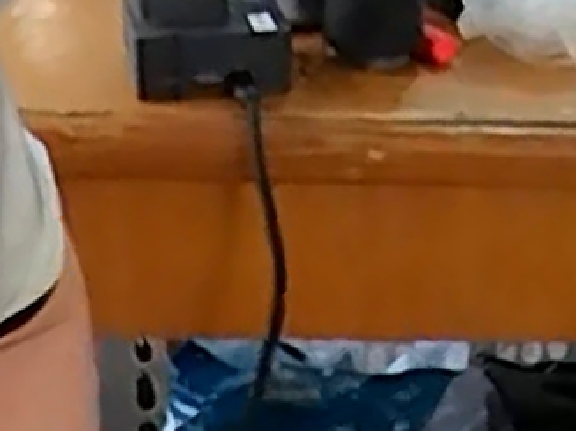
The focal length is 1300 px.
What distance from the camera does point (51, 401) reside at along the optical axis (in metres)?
0.377

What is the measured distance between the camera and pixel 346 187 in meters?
0.590

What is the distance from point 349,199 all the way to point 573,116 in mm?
109

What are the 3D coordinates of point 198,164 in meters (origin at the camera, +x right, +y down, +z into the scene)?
(-0.039, -0.023, 0.585)

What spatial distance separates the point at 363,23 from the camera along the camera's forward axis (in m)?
0.615

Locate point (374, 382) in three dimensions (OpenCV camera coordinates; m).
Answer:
(0.058, 0.112, 0.877)

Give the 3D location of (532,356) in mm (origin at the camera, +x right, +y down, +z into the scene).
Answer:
(215, 124, 1131)

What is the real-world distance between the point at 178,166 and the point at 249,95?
0.046 m

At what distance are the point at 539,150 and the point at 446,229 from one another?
6.1 centimetres

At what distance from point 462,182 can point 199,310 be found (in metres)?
0.134

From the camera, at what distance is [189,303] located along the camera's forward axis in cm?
61.2

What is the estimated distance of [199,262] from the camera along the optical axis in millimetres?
609

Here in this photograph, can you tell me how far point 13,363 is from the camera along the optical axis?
37.4cm

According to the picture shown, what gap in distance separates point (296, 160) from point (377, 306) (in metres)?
0.093

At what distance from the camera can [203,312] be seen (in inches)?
24.01

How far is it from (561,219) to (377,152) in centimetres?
10.0

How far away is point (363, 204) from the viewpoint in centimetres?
59.7

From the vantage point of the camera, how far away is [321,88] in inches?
24.64
